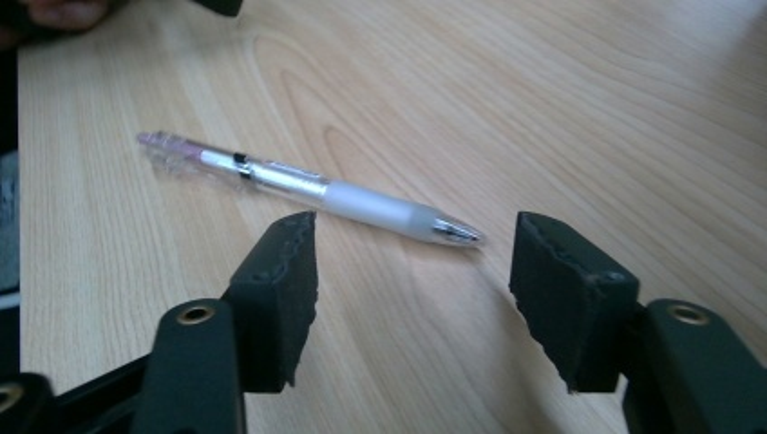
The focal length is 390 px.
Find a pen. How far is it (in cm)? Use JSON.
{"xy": [411, 219], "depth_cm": 12.6}
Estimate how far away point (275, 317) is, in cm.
6.7
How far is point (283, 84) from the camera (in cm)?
18.7
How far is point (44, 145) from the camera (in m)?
0.185
